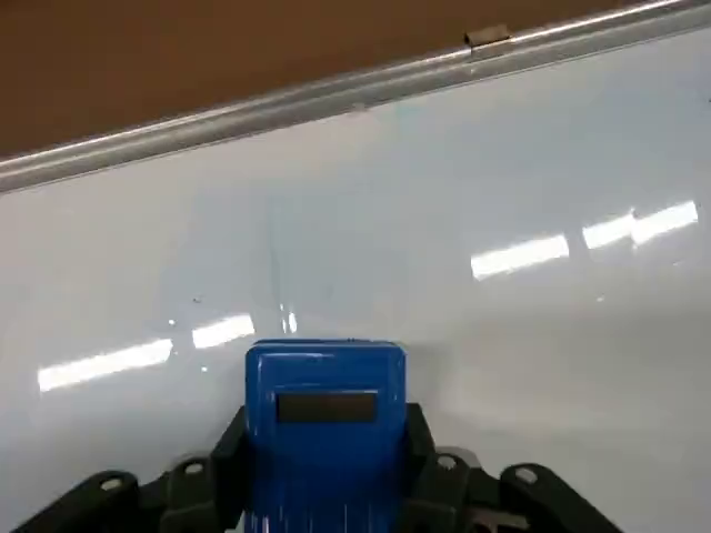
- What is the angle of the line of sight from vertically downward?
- ~11 degrees
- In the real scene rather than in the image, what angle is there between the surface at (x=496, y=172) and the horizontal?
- ~0 degrees
